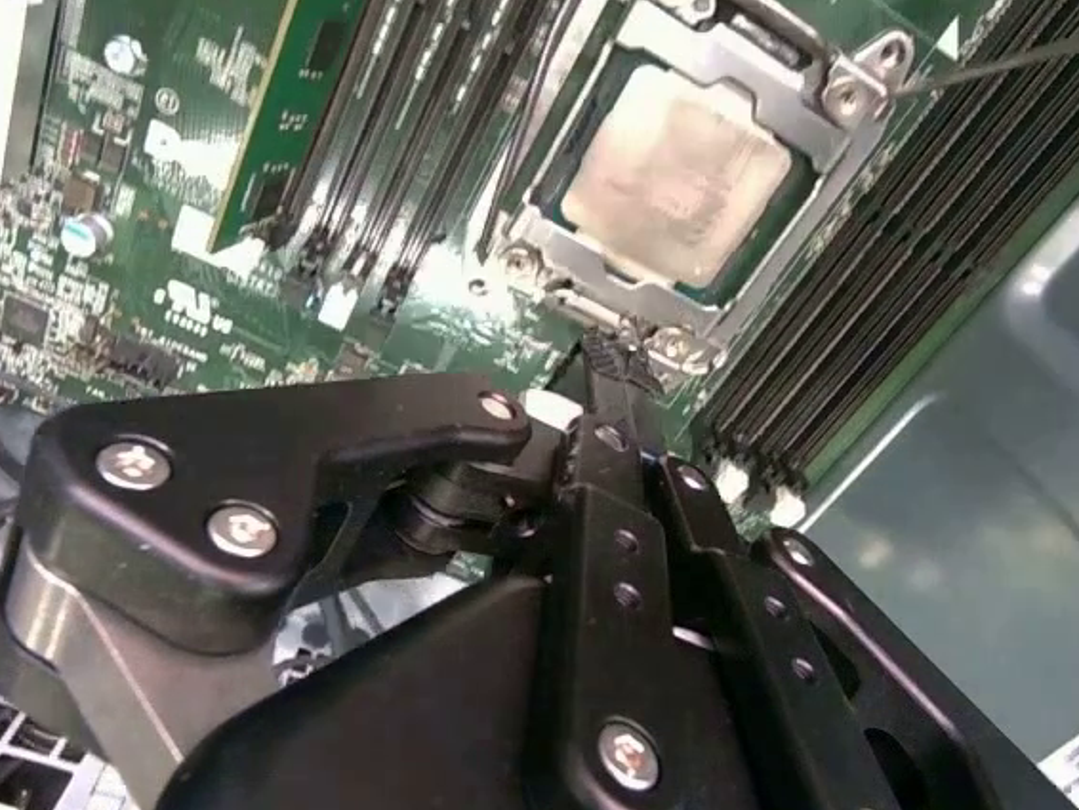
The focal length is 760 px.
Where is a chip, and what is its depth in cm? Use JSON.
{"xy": [677, 178], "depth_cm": 17.4}
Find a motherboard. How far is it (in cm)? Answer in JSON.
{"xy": [321, 206], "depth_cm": 18.0}
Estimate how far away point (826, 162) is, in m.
0.174
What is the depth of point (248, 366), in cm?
20.8
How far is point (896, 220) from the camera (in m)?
0.186
